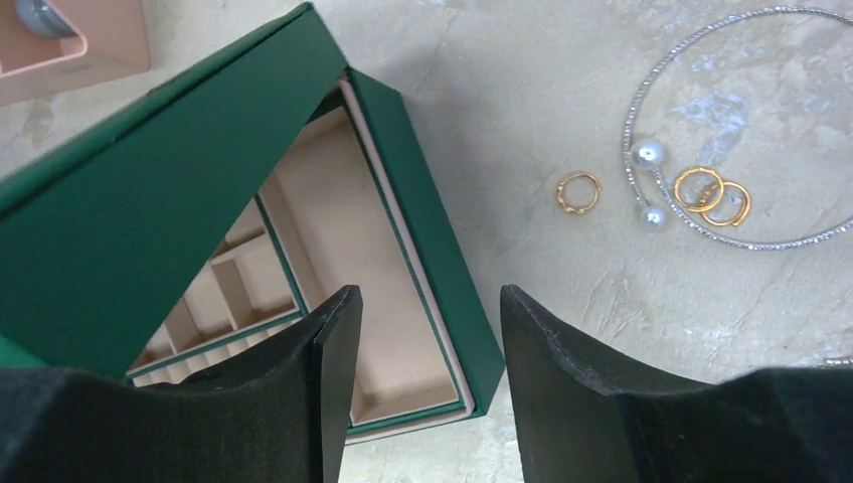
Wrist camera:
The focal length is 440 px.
Query: After a 2 inches push forward along its pointing axis, is the end effector still shy of the green jewelry box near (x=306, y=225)? Reply YES or NO.
Result: YES
Query: Looking at the image, does the green jewelry box sit to the right of the end effector? Reply YES or NO.
Result: NO
